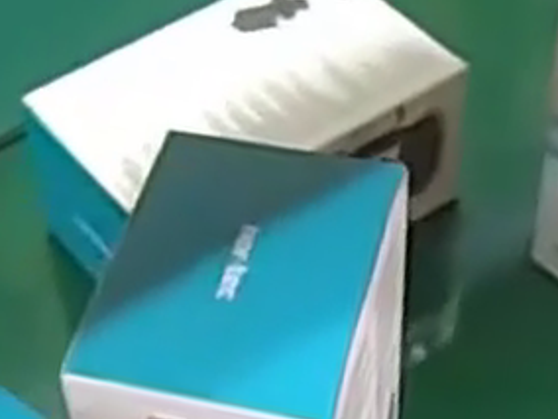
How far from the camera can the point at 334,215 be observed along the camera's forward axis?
2.139ft

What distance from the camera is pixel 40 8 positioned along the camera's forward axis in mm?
1230

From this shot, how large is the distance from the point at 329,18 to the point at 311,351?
0.368 meters

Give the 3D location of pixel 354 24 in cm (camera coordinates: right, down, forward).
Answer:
(4.7, -11.6, 91.5)

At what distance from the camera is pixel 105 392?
59.3 cm

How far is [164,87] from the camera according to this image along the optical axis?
0.888 metres

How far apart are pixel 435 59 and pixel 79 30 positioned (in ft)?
1.445

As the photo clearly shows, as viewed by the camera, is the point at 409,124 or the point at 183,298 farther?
the point at 409,124

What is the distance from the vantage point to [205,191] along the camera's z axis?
656 millimetres

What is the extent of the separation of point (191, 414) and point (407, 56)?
37.0cm

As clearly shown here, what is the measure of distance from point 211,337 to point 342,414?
63mm

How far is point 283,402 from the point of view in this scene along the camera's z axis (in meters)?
0.588

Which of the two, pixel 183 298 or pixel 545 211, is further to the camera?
pixel 545 211

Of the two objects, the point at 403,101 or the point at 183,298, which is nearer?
the point at 183,298

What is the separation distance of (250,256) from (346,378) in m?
0.071

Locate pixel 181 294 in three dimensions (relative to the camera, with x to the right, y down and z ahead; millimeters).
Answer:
(-41, 36, 613)

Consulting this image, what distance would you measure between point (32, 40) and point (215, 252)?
64.8 centimetres

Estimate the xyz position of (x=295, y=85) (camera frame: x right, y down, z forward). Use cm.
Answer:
(1.0, -7.5, 88.5)

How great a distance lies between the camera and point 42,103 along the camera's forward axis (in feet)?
2.892

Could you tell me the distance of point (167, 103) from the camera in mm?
877

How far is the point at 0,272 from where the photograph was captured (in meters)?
1.057
